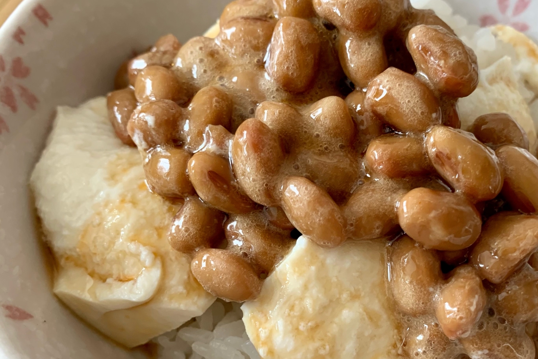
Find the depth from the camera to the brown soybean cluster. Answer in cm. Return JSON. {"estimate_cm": 16.2}
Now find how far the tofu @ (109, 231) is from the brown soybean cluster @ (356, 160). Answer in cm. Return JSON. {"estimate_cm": 4.9}
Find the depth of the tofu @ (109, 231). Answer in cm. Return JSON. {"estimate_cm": 17.3}
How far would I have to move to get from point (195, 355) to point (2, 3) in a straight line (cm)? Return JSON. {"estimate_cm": 10.4}
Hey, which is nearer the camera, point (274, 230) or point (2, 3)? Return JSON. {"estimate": "point (274, 230)"}
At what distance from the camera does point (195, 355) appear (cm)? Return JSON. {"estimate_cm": 18.5}
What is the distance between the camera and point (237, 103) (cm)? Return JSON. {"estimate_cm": 17.0}
